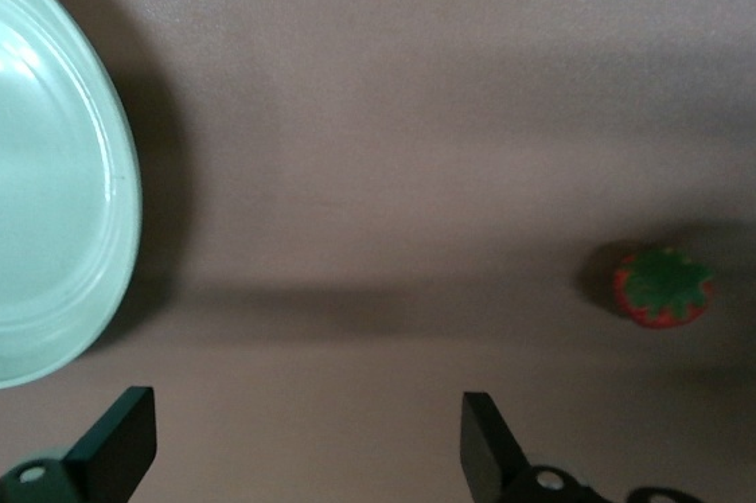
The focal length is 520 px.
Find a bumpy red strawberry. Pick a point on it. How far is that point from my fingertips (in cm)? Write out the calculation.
Where the fingertips would meet: at (309, 420), depth ≈ 16.4 cm
Bumpy red strawberry: at (665, 291), depth ≈ 19.5 cm
Ahead = object depth - fingertip depth = 19.5 - 16.4 = 3.1 cm
Right of the fingertips ≈ 13.2 cm
Down from the fingertips ≈ -3.7 cm
Distance = √(ahead² + right² + down²) = √(3.1² + 13.2² + (-3.7)²) = 14.1 cm
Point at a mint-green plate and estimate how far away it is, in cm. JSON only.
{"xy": [24, 184], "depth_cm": 22.3}
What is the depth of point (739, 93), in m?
0.19
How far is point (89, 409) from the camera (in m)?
0.27
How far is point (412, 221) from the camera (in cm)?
21.7
